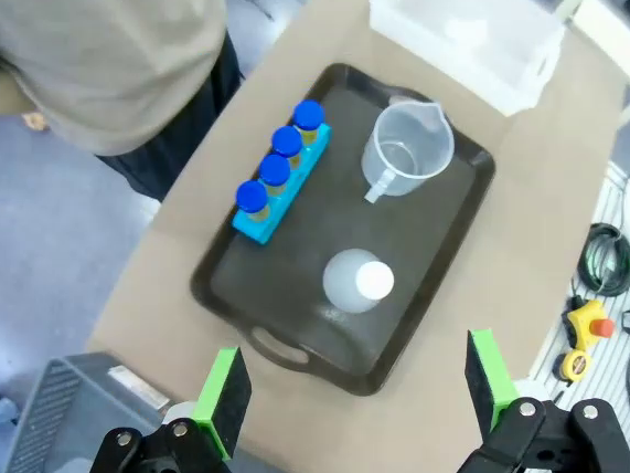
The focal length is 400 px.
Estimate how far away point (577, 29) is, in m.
0.89
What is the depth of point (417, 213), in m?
0.55
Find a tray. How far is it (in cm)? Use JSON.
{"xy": [264, 287], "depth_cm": 52.6}
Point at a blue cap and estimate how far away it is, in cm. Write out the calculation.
Position in the image: (308, 116)
Opposite edges: (297, 104), (319, 126)
Apparent size = √((319 - 297)² + (126 - 104)²) = 31 px
Physical size ≈ 3.5 cm
Distance from the camera = focal length · physical size / apparent size = 400 · 3.5 / 31 = 45.2 cm
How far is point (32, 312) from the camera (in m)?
1.36
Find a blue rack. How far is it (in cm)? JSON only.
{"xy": [262, 231], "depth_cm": 47.8}
